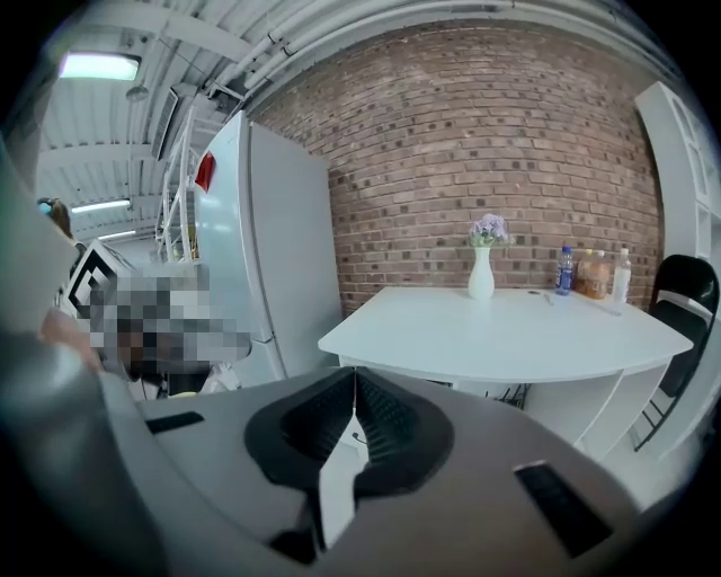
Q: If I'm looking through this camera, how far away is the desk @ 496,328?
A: It's roughly 38.3 cm from the lens.
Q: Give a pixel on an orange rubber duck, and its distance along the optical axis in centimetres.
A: I don't see an orange rubber duck.
